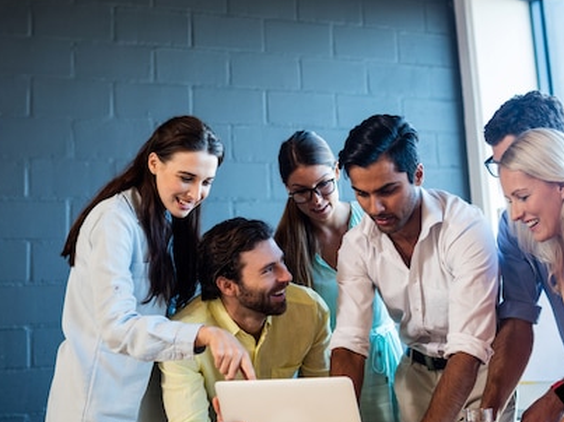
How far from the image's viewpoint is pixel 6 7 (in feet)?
10.0

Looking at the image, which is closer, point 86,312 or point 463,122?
point 86,312

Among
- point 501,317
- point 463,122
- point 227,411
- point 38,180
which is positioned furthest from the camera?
point 463,122

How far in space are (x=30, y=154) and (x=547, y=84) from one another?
2118 mm

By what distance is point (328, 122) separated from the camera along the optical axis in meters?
3.38

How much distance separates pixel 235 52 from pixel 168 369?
5.43ft

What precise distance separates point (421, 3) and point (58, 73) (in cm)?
158

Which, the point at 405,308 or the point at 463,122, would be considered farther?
the point at 463,122

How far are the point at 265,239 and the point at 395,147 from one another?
0.45 m

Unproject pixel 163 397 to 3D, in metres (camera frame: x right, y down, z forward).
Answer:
(-0.30, 0.47, 2.13)

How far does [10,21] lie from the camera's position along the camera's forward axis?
120 inches

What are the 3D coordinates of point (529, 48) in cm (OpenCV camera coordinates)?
(107, -71, 361)

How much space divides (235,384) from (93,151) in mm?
1641

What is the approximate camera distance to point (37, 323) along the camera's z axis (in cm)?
291

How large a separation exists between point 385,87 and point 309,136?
1.09 meters

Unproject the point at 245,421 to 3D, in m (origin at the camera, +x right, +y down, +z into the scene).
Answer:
(-0.07, 0.41, 1.65)

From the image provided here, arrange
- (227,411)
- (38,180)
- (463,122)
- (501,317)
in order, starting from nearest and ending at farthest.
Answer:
(227,411) < (501,317) < (38,180) < (463,122)

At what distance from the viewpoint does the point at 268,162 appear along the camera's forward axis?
325 cm

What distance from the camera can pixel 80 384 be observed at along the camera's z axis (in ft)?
7.04

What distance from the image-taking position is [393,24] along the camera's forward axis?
11.7ft

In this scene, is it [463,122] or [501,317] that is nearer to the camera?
[501,317]

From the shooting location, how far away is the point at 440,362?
2.18 metres

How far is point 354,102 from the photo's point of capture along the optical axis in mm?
3437
